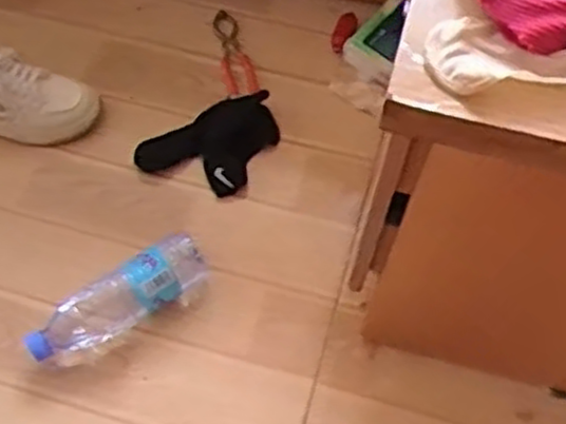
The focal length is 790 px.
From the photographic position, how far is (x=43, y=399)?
0.88 m

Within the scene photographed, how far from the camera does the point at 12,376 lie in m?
0.89

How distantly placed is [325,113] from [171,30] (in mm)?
422

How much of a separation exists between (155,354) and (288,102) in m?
0.39

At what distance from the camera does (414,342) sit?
0.90 meters

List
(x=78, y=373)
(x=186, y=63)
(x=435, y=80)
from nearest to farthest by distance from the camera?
(x=435, y=80) < (x=78, y=373) < (x=186, y=63)

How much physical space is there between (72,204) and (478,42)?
0.66 meters

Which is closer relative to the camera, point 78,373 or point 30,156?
point 78,373

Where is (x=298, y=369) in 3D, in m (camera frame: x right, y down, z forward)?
(0.017, 0.180, 0.901)

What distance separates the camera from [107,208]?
1.02 meters

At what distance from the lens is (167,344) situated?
0.91 meters

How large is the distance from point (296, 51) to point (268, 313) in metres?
0.48

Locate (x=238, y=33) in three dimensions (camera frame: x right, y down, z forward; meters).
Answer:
(-0.065, -0.260, 1.147)

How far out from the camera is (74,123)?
106.4 cm

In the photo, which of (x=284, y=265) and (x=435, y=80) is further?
(x=284, y=265)

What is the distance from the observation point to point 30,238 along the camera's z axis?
1.03m

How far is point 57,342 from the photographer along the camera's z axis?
2.931ft

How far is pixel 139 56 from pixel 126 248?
0.927 ft

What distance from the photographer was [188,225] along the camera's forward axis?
101.3cm

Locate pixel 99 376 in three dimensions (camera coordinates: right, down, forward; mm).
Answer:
(-208, 187, 891)

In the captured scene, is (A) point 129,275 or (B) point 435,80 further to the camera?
(A) point 129,275

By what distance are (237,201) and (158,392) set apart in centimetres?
26.9

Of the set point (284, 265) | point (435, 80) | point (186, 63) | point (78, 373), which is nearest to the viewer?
point (435, 80)
